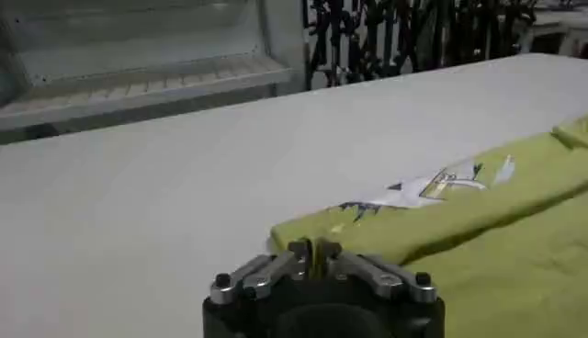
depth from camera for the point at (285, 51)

126.8 cm

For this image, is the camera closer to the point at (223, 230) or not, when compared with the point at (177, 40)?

Yes

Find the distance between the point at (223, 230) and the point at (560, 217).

29.3 cm

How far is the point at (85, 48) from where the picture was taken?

110.8 cm

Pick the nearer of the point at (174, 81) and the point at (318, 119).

The point at (318, 119)

